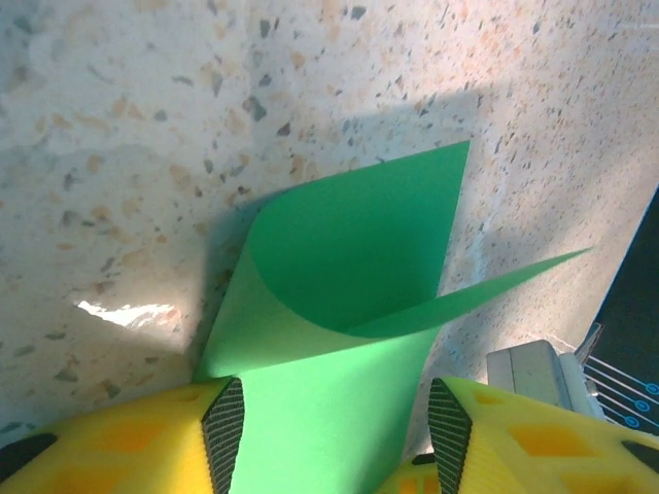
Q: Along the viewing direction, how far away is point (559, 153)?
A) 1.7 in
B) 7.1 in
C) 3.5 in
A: B) 7.1 in
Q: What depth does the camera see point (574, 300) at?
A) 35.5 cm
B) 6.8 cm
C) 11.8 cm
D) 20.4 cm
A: A) 35.5 cm
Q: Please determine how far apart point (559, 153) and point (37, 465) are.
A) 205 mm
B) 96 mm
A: A) 205 mm
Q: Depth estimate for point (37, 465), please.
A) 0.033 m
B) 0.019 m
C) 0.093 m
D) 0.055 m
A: D) 0.055 m
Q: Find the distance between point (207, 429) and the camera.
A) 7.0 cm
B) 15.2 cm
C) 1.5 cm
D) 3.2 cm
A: A) 7.0 cm
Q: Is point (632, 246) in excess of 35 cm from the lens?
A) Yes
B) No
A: A) Yes
